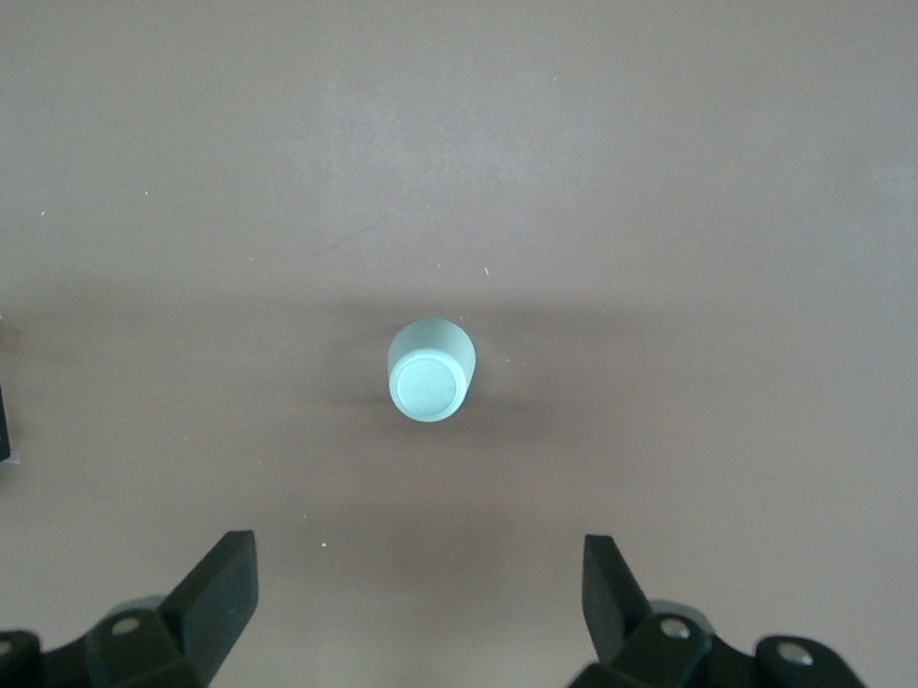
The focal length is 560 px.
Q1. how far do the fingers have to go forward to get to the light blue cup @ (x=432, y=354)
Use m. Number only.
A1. 0.239

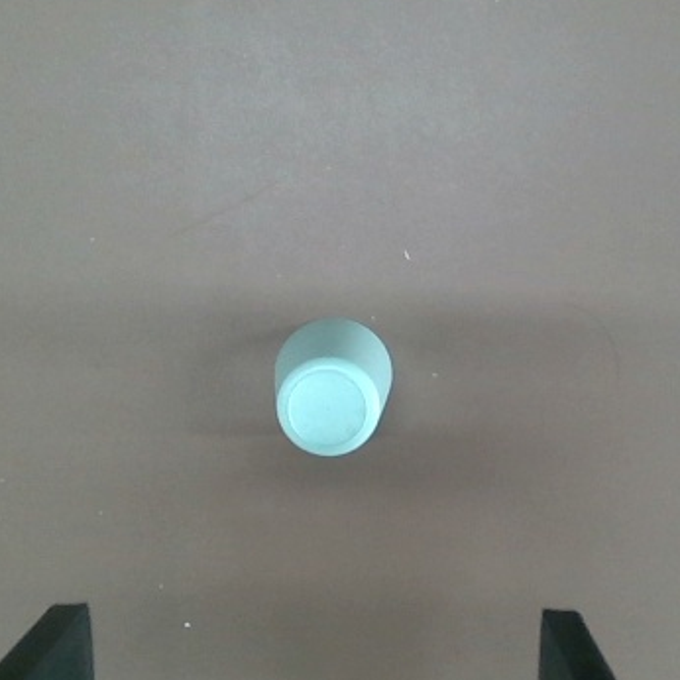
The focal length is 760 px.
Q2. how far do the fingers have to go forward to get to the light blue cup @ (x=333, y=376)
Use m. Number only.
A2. 0.249

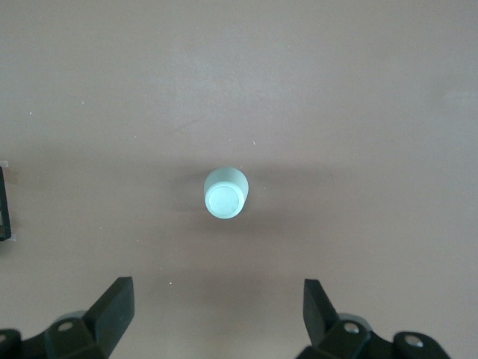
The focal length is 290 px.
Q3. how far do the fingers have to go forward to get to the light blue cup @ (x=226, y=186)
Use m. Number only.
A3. 0.251

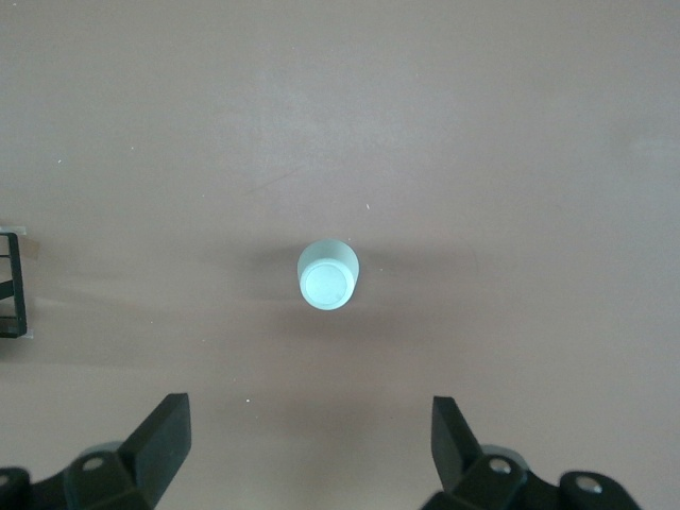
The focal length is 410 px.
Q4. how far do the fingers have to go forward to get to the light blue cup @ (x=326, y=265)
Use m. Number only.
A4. 0.263

